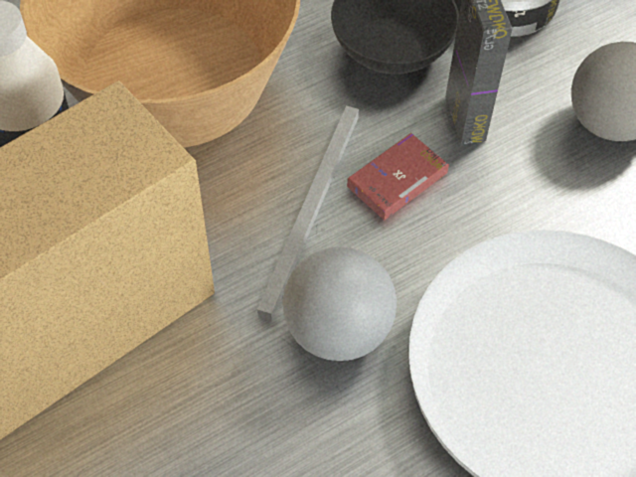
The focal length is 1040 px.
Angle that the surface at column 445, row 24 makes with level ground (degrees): 58°
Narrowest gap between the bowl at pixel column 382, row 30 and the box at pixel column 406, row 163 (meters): 0.047m
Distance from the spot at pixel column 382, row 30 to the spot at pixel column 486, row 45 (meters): 0.152m
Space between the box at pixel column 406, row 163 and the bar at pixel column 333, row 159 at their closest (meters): 0.011m
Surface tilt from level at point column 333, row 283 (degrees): 11°
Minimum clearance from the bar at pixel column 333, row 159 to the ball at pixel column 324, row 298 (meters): 0.014m
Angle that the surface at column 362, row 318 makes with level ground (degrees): 50°
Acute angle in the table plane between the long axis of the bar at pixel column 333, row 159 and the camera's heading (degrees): 18°
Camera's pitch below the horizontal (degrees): 57°
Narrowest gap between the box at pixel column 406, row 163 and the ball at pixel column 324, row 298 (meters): 0.057m
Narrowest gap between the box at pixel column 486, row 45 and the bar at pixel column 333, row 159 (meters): 0.065m
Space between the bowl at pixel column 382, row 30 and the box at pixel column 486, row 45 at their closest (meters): 0.015m
